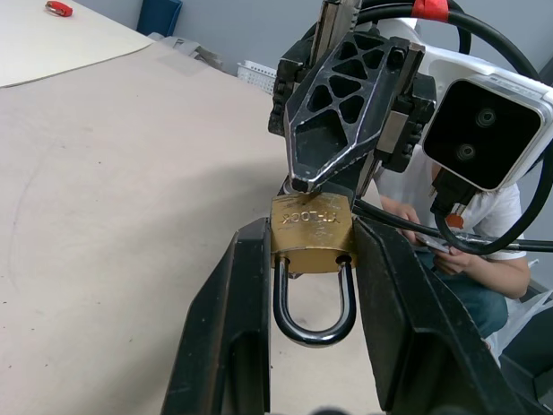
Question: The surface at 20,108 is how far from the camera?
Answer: 28.4 cm

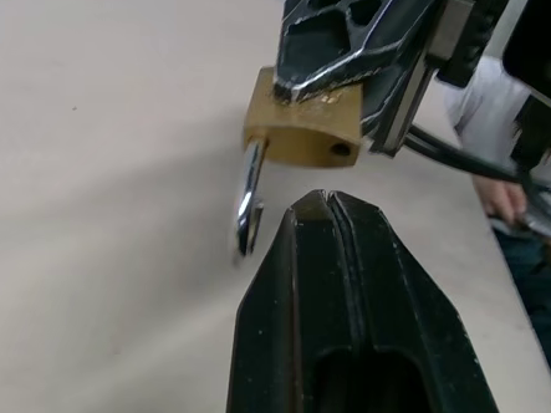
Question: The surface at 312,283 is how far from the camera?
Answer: 6.7 cm

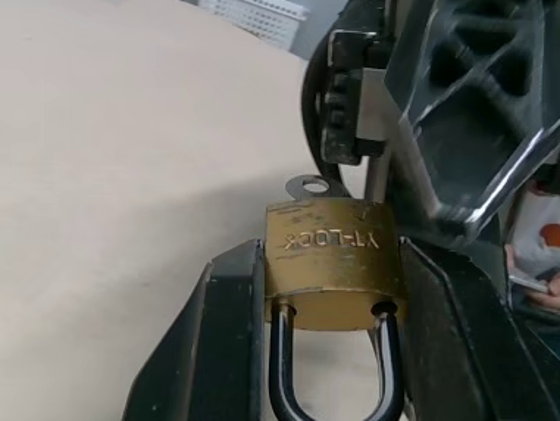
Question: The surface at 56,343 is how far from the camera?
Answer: 19.7 cm

